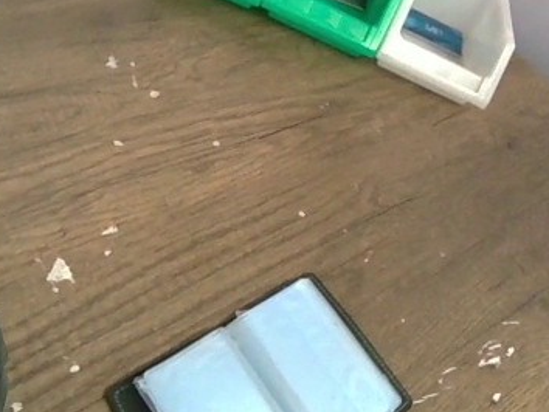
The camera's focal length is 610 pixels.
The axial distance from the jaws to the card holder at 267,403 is 17cm.
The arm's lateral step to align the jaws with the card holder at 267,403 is 1cm to the left.
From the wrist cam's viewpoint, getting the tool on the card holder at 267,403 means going down.
